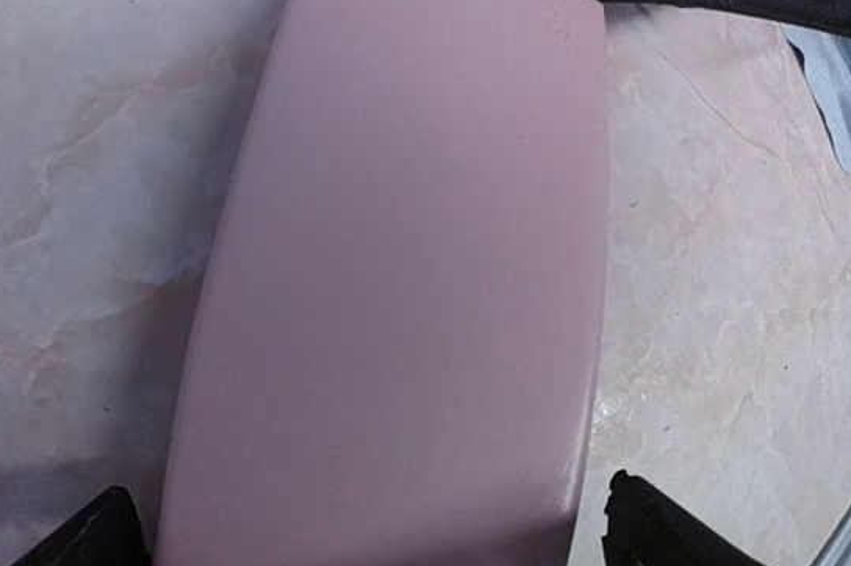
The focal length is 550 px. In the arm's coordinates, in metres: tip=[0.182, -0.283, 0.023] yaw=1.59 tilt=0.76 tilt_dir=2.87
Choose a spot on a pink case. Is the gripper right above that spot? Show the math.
Pink case: at (385, 405)
Going straight down, the gripper lands at: (374, 520)
Error right in the picture ≈ -0.004 m
Error up in the picture ≈ 0.022 m
Picture right, in the arm's axes = (cos(yaw), sin(yaw)) = (cos(1.59), sin(1.59)) = (-0.019, 1.000)
Picture up, in the arm's axes = (-sin(yaw), cos(yaw)) = (-1.000, -0.019)
Move = error right · picture right + error up · picture up = -0.004 · (-0.019, 1.000) + 0.022 · (-1.000, -0.019) = (-0.022, -0.004) m
Target = tip + move = (0.182, -0.283) + (-0.022, -0.004) = (0.160, -0.287) m
Length of the move = √((-0.022)² + (-0.004)²) = 0.022 m
Lined up (within 0.02 m)? 0.022 ≥ 0.02, so no
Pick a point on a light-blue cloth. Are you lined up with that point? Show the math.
Light-blue cloth: at (833, 58)
Going straight down, the gripper lands at: (374, 520)
Error right in the picture ≈ 0.266 m
Error up in the picture ≈ 0.173 m
Picture right, in the arm's axes = (cos(yaw), sin(yaw)) = (cos(1.59), sin(1.59)) = (-0.019, 1.000)
Picture up, in the arm's axes = (-sin(yaw), cos(yaw)) = (-1.000, -0.019)
Move = error right · picture right + error up · picture up = 0.266 · (-0.019, 1.000) + 0.173 · (-1.000, -0.019) = (-0.178, 0.263) m
Target = tip + move = (0.182, -0.283) + (-0.178, 0.263) = (0.004, -0.020) m
Length of the move = √((-0.178)² + 0.263²) = 0.318 m
Lined up (within 0.02 m)? 0.318 ≥ 0.02, so no
